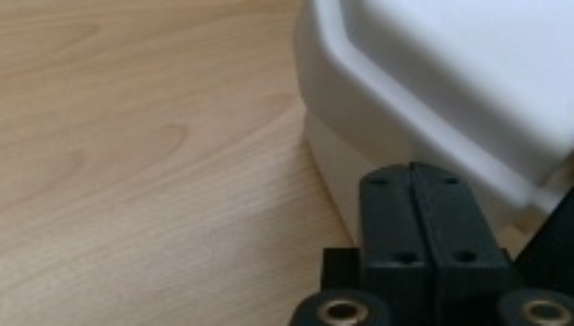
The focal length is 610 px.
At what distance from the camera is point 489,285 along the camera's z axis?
3.01 inches

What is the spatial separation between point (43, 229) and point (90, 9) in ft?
0.35

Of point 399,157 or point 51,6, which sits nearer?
point 399,157

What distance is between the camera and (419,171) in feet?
0.35

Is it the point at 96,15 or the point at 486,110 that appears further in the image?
the point at 96,15

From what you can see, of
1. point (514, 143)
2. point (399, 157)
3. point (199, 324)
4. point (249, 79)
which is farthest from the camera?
point (249, 79)

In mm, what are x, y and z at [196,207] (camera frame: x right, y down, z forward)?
(-35, 18, 244)

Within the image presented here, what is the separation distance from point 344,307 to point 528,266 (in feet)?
0.12

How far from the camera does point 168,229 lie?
238 mm

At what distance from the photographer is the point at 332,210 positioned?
0.25m

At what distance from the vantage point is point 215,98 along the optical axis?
27.1 centimetres

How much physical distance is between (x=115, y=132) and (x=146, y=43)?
4.8 centimetres

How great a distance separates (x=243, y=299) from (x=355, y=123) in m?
0.12

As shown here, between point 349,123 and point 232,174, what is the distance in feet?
0.41

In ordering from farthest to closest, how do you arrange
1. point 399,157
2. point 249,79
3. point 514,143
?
point 249,79
point 399,157
point 514,143

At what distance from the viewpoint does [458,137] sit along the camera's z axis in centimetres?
11.3

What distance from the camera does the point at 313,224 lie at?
0.25 meters

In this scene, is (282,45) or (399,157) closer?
(399,157)

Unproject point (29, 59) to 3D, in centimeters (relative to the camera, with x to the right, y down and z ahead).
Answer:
(-10.7, -4.3, 26.7)

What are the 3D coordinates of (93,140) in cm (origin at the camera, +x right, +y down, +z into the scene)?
(-7.7, -0.9, 25.3)

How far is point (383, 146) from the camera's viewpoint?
0.13 m

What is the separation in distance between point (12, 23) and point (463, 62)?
23.1 centimetres

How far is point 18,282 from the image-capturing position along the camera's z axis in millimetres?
222
